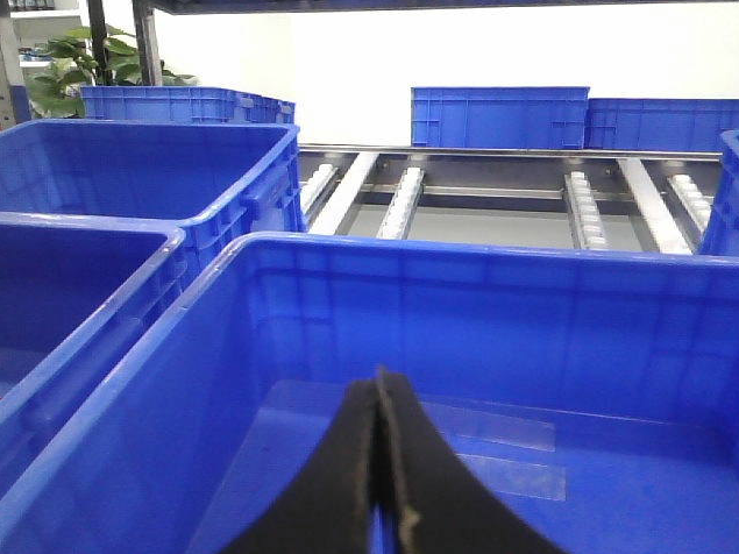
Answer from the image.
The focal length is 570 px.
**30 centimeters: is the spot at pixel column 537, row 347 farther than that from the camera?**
yes

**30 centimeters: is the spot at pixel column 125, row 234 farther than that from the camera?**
yes

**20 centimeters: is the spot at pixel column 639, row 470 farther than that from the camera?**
yes

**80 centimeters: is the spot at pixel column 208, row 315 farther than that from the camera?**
no

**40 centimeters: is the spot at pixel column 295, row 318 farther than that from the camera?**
yes

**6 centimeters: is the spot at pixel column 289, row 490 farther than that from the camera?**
yes

